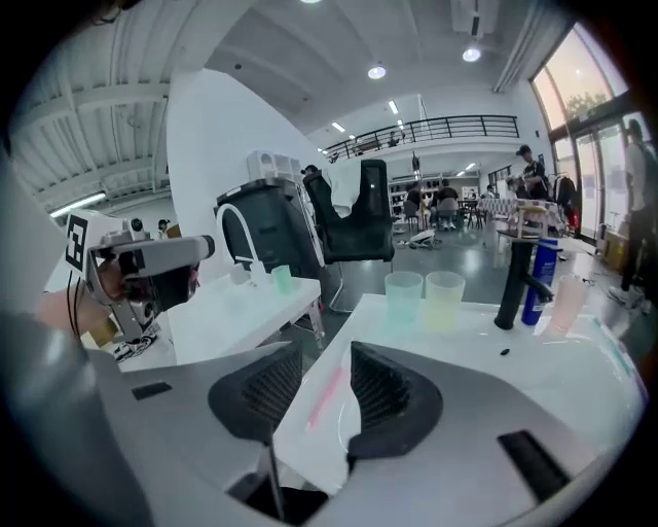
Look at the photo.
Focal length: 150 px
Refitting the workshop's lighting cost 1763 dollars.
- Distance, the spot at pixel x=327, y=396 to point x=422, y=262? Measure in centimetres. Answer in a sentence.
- The actual distance between the spot at pixel x=327, y=396 and point x=422, y=262 is close to 200.9cm.
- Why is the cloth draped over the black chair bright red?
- The cloth draped over the black chair is actually white, not red.
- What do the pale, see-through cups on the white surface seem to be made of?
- Translucent plastic
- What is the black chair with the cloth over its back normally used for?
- Sitting on
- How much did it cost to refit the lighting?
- 1763 dollars
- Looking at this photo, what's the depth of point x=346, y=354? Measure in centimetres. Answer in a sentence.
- The camera sees point x=346, y=354 at a depth of 27.0cm.
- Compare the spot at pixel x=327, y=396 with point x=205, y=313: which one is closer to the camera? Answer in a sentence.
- Between the spot at pixel x=327, y=396 and point x=205, y=313, the one more in the foreground is the spot at pixel x=327, y=396.
